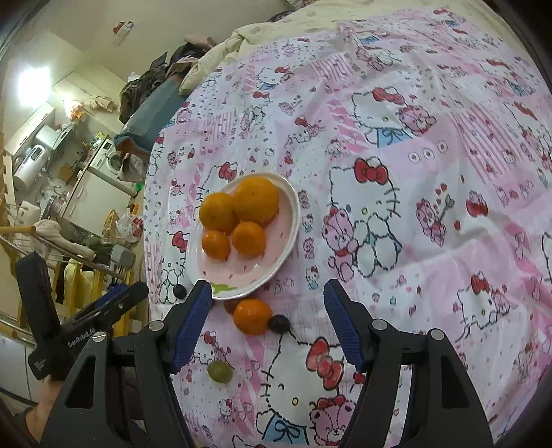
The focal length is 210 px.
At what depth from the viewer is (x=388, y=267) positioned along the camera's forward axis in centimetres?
17.9

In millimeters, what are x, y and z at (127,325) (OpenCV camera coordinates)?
(-968, 667, 1133)

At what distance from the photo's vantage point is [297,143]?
0.318 meters

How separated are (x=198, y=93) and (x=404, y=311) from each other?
71.9cm

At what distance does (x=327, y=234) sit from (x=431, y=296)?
130 mm

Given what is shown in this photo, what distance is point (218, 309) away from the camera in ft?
0.903

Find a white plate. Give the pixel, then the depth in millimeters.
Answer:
(292, 238), 235 millimeters

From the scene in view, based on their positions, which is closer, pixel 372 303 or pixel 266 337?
pixel 372 303

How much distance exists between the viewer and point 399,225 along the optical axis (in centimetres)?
18.3

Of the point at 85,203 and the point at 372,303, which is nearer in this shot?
the point at 372,303

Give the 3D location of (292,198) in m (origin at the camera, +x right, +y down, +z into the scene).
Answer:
(0.032, -0.039, 0.266)

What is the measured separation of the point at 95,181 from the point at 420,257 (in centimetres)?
288.9

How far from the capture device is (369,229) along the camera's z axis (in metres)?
0.204

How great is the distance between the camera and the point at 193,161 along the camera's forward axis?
46.2 centimetres

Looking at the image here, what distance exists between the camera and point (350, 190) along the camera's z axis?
0.231 metres

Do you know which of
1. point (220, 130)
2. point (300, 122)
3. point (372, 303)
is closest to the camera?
point (372, 303)

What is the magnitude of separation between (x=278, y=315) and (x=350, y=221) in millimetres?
129

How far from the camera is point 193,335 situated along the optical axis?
7.7 cm

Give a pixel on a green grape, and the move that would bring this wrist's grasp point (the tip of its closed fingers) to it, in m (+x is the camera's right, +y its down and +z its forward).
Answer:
(220, 371), offset (-0.058, 0.134, 0.080)
